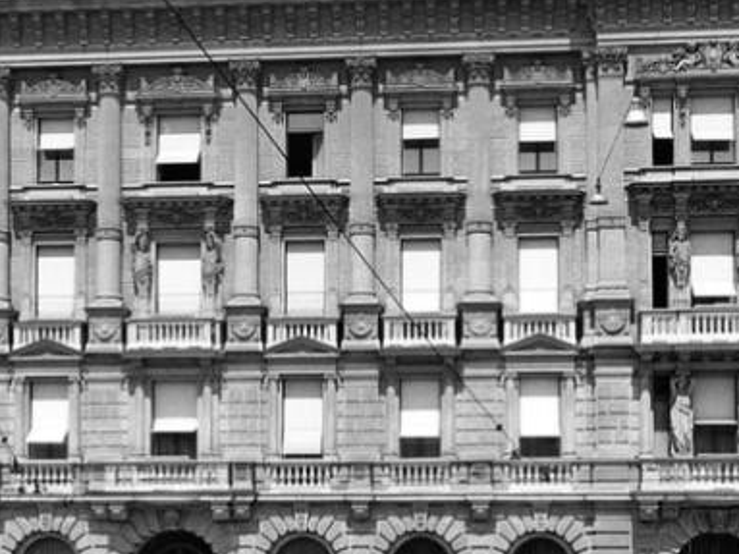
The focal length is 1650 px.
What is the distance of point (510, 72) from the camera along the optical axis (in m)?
49.1

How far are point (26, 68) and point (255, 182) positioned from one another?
25.6ft

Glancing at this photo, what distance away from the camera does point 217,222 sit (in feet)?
161

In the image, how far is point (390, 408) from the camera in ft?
157

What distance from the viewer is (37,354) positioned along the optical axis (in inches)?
1911

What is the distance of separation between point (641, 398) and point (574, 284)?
151 inches

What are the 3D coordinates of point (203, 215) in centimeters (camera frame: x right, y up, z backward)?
(-493, 181, -4898)

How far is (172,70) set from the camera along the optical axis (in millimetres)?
49527

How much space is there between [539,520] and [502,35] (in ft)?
46.5

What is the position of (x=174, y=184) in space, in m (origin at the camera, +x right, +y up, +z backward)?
(-5.80, 2.74, -49.17)

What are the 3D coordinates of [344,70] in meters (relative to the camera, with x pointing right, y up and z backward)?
(-0.76, 6.05, -49.22)

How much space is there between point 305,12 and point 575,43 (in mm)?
7932

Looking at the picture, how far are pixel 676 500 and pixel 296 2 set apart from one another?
18.0 metres

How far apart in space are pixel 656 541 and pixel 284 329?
12300 millimetres

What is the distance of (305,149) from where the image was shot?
162 ft

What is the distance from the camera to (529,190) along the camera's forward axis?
48.2 m

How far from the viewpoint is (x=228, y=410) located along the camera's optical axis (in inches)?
1891

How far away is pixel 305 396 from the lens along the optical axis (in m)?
48.2
